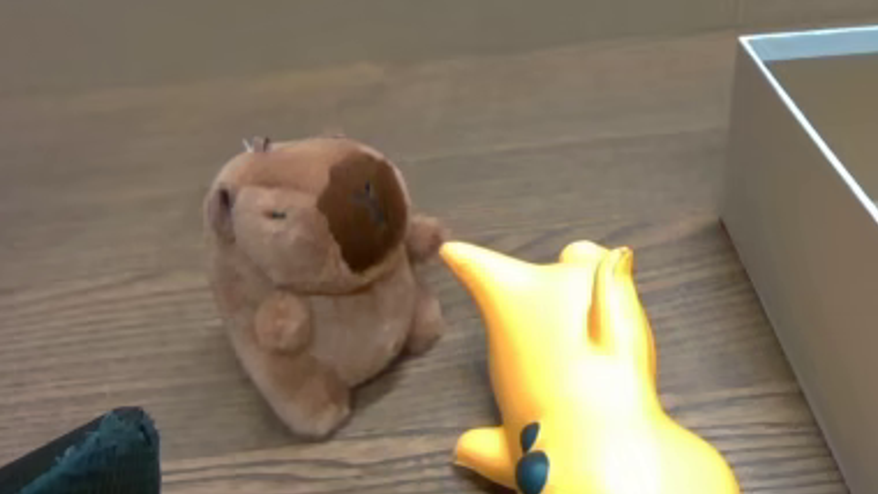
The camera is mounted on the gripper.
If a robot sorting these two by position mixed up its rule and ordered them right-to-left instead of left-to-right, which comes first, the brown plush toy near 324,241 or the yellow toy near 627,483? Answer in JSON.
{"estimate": "the yellow toy"}
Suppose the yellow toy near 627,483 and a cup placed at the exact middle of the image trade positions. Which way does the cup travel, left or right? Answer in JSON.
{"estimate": "right"}
